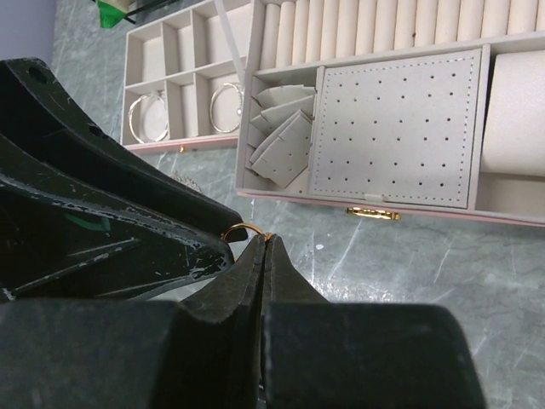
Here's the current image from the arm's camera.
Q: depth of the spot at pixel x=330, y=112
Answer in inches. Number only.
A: 9.6
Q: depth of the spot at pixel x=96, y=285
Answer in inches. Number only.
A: 5.1
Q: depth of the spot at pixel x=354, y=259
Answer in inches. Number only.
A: 12.2
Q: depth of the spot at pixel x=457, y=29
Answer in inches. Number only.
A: 8.3
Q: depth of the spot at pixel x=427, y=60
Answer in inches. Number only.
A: 8.4
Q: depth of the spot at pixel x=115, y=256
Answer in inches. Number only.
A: 4.9
